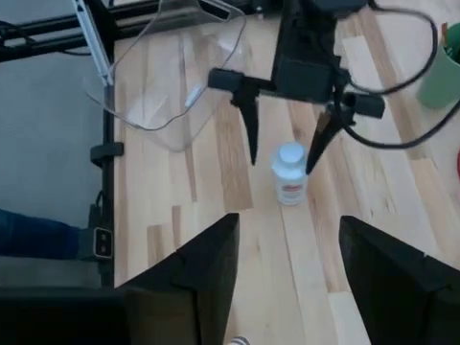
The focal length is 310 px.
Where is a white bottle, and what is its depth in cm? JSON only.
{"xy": [290, 175], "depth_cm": 36.9}
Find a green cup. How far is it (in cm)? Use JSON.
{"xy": [448, 77], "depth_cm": 45.5}
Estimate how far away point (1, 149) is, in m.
1.62
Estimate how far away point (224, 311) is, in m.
0.09
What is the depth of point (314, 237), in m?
0.48
